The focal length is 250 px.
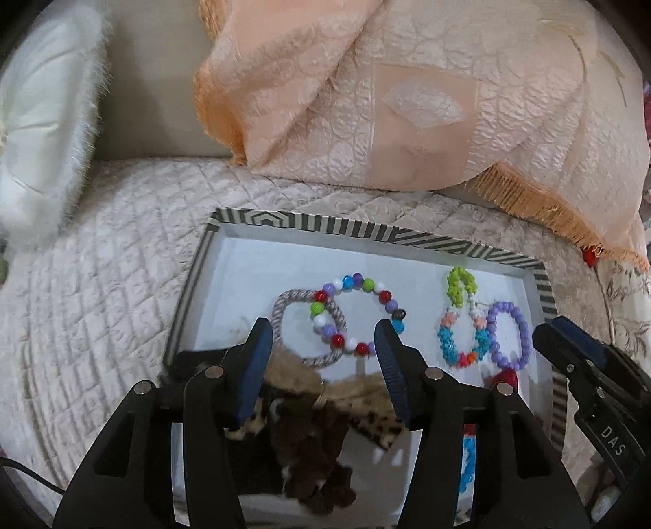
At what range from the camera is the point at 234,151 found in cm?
26.6

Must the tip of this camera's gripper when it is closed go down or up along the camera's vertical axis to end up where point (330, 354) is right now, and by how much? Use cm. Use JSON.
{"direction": "down", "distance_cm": 2.5}

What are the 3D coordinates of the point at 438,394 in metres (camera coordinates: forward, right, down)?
(0.065, 0.036, 0.039)

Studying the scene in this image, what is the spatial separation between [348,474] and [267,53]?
306 millimetres

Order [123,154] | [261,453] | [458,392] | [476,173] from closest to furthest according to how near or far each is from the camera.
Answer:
[458,392], [261,453], [476,173], [123,154]

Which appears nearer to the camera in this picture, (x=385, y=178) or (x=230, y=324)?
(x=230, y=324)

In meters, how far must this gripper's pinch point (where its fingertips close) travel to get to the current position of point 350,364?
0.055

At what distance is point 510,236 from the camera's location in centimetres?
25.6

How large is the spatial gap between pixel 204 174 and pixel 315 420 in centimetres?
28.6

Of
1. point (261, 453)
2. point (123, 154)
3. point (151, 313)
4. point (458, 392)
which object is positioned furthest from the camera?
point (123, 154)

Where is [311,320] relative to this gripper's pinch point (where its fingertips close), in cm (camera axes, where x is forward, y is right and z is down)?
(5.2, -0.8, 0.4)

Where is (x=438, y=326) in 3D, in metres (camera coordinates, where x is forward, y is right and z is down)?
(0.188, 0.096, 0.049)

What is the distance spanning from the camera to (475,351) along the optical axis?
17.1 cm

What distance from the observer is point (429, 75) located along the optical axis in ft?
0.525

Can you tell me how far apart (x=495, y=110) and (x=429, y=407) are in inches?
9.53

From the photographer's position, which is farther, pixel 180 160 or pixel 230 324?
pixel 180 160

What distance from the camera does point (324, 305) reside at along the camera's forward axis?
179 mm

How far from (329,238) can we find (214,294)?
0.340ft

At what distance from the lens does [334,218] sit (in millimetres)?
188

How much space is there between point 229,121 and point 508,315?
34.7 centimetres

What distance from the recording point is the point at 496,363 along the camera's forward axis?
17.2 centimetres

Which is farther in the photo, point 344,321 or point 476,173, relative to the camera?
point 476,173

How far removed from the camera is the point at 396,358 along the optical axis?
0.086 meters

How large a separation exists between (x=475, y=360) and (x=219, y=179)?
12.65 inches

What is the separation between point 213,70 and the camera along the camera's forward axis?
0.150 meters

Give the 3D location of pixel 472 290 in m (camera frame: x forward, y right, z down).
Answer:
(0.203, 0.139, 0.022)

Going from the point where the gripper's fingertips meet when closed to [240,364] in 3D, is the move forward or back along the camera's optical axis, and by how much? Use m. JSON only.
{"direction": "back", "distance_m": 0.049}
